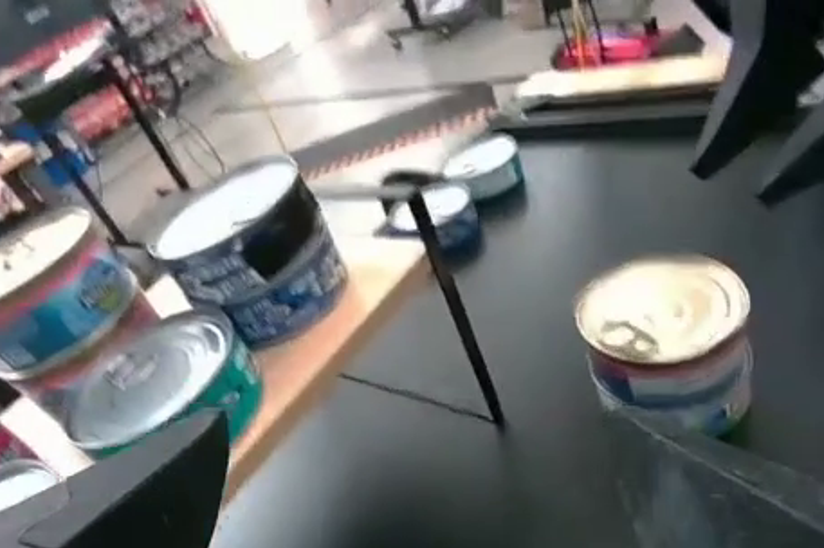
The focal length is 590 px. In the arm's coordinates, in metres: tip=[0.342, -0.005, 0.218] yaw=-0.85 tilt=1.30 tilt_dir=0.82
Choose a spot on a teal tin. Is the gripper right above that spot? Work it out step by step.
Teal tin: pixel (179, 372)
Spot straight below the gripper: below the picture
Error right in the picture ≈ -0.116 m
Error up in the picture ≈ 0.118 m
Picture right, in the arm's axes = (cos(yaw), sin(yaw)) = (cos(-0.85), sin(-0.85)) = (0.660, -0.751)
Picture up, in the arm's axes = (-sin(yaw), cos(yaw)) = (0.751, 0.660)
Move = error right × picture right + error up × picture up = -0.116 × (0.660, -0.751) + 0.118 × (0.751, 0.660) = (0.012, 0.165) m
Goal = tip + move = (0.342, -0.005) + (0.012, 0.165) = (0.354, 0.160) m
Length of the move = √(0.012² + 0.165²) = 0.165 m
Lined up (within 0.02 m)? 0.165 ≥ 0.02, so no
